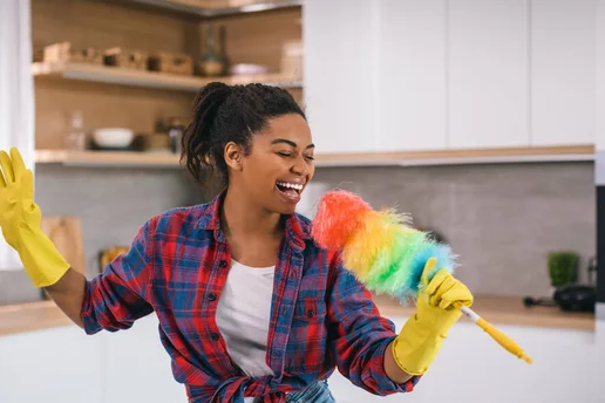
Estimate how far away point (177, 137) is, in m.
4.184
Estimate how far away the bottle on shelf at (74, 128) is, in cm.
387.9
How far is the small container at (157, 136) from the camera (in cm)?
405.9
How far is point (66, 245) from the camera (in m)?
3.818
